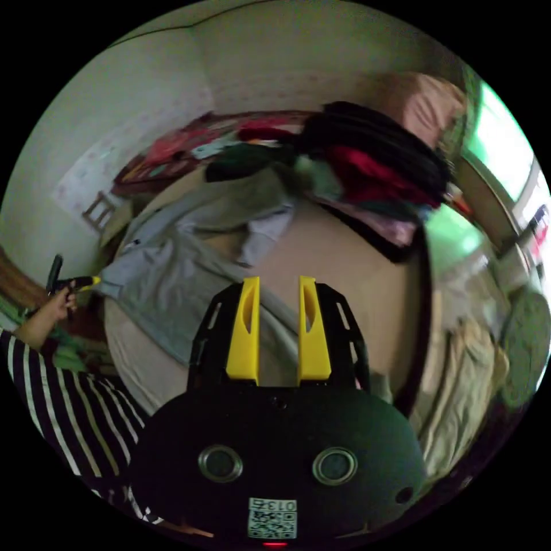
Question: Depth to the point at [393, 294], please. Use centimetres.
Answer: Close to 45 cm.

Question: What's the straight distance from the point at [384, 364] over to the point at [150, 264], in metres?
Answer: ~0.89 m

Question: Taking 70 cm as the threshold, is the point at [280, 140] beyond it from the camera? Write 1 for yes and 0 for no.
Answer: 1

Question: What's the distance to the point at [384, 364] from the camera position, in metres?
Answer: 0.38 m or so.

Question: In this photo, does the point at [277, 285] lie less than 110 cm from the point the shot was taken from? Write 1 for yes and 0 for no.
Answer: 1

